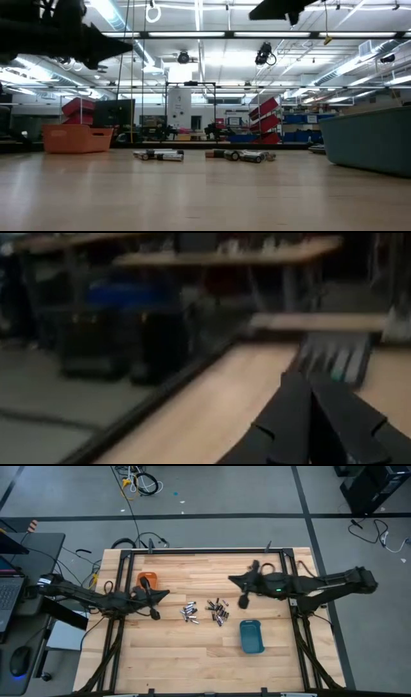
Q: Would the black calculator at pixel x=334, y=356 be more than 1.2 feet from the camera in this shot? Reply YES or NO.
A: YES
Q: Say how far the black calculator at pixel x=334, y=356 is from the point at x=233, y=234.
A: 9.5 feet
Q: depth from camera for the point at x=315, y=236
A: 11.0 feet
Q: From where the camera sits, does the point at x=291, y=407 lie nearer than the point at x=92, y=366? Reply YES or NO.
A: YES
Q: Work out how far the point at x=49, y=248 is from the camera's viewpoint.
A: 11.8 feet
